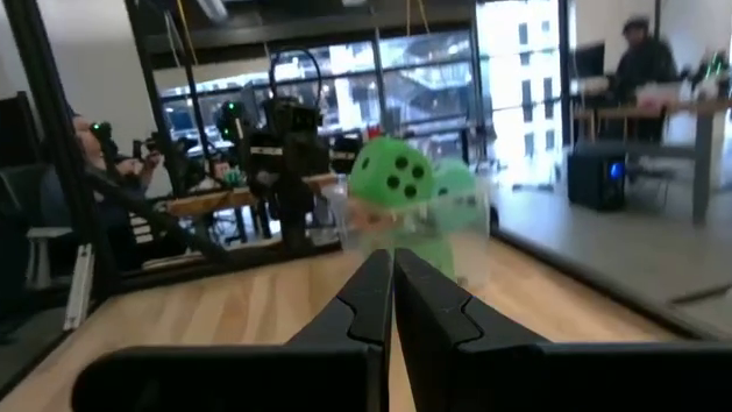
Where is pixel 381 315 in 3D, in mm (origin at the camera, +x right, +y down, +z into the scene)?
(3, 19, 67)

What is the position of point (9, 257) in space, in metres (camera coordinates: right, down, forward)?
(-2.388, 0.348, 2.487)

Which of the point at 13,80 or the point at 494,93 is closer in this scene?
the point at 13,80

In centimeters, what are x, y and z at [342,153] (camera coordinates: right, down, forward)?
(-3.9, -8.9, 63.9)

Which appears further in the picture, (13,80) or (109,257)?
(13,80)

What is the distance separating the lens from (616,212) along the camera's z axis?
3.18 meters

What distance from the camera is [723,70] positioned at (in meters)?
2.81

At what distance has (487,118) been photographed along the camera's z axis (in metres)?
5.09

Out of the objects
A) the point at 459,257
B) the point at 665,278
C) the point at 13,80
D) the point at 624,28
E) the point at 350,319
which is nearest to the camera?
the point at 350,319

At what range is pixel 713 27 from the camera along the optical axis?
3304 mm

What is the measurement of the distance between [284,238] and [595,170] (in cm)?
320.3

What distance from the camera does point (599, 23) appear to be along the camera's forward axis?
417.2 centimetres

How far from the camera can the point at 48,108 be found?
0.61m

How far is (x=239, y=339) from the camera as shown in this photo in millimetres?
497

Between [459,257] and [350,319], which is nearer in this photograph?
[350,319]

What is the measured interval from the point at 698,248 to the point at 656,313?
8.640ft

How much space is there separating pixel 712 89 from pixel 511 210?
1.74 metres

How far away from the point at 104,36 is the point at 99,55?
7.38 inches

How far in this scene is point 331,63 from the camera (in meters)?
4.85

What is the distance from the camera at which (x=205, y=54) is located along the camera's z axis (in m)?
4.75

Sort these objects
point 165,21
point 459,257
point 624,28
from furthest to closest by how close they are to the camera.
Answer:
1. point 165,21
2. point 624,28
3. point 459,257

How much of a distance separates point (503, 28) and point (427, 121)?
1.53 m

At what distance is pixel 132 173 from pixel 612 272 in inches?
104.04
